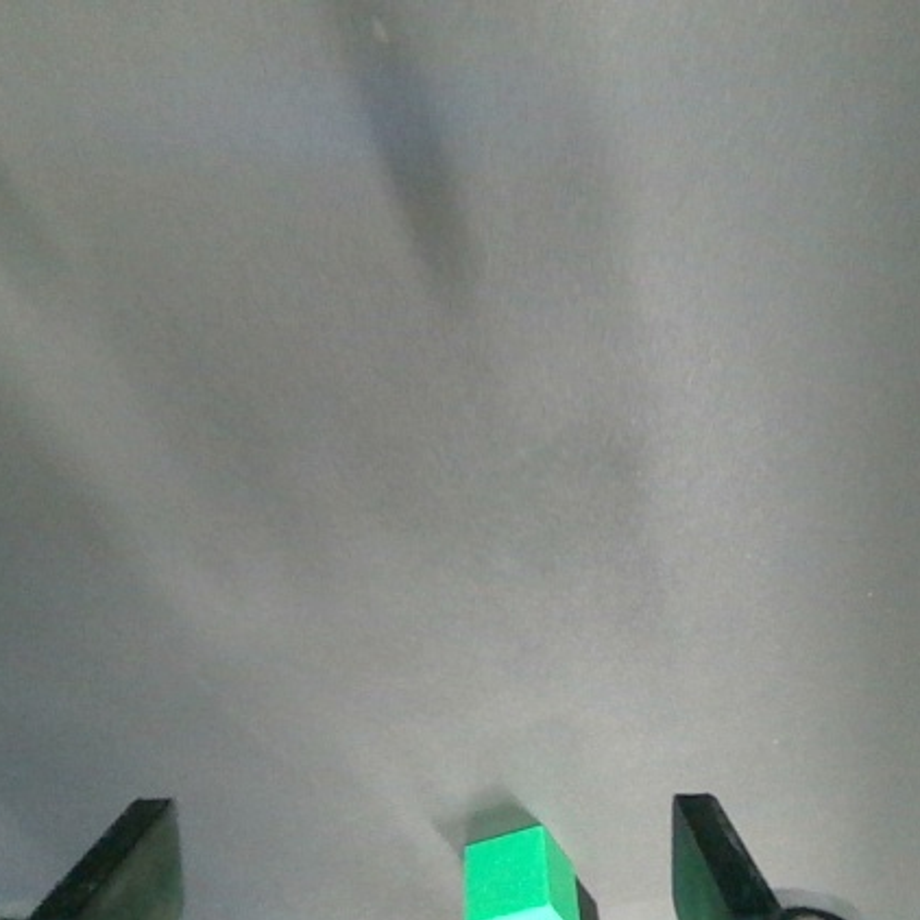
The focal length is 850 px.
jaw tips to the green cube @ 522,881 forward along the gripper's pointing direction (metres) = 0.148
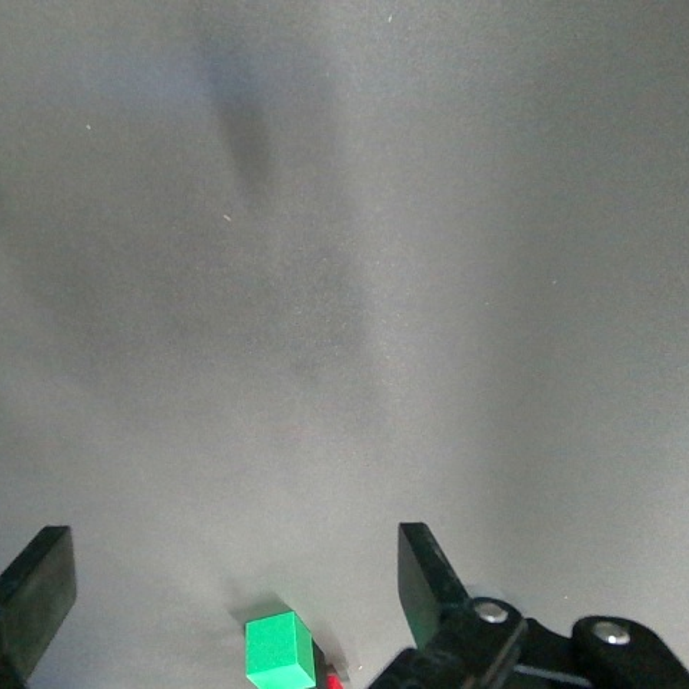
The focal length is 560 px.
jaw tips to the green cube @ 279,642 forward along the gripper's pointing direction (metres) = 0.178
